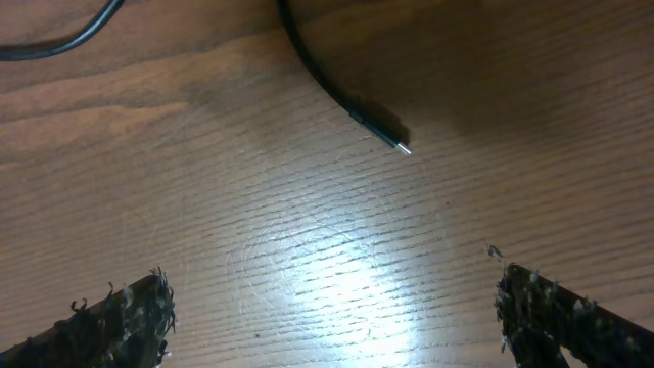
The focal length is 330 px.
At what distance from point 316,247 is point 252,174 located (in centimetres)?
5.0

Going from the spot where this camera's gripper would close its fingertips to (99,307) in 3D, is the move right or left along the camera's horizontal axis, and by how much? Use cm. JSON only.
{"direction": "left", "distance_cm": 5.1}

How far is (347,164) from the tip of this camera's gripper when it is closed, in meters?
0.08

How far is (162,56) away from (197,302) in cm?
13.1

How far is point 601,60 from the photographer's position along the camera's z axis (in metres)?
0.14

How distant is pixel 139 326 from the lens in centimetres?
8.3

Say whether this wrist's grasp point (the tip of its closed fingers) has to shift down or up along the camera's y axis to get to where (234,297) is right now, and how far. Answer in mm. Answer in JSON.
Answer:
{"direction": "down", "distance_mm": 29}

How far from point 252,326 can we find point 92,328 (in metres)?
0.13

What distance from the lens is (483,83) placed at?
0.14 metres

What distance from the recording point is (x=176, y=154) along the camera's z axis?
0.544 feet

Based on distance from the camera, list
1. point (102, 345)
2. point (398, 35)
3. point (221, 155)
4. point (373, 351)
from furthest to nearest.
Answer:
point (373, 351), point (221, 155), point (398, 35), point (102, 345)

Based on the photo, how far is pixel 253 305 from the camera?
184 millimetres

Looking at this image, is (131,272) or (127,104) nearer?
(127,104)

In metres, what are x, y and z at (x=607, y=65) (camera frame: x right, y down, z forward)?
(0.119, -0.049, 0.138)

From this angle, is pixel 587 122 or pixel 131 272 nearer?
pixel 587 122

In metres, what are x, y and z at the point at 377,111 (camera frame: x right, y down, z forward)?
(0.024, -0.032, 0.151)

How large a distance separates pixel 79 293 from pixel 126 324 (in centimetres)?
15.4

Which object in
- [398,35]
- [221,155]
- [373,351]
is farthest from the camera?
[373,351]

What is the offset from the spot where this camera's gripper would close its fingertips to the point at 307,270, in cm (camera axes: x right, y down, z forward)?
(-0.9, 1.2, 8.1)

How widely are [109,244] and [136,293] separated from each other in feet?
0.40

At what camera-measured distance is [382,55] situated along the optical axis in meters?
0.14

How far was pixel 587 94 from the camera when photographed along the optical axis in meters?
0.14

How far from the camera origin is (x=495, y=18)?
13.7cm

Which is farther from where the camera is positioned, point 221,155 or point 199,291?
point 199,291

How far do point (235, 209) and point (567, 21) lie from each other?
6.69 inches

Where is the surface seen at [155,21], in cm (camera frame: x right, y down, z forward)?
(-7.7, -7.3, 15.0)

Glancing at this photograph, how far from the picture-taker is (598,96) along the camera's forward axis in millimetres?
141
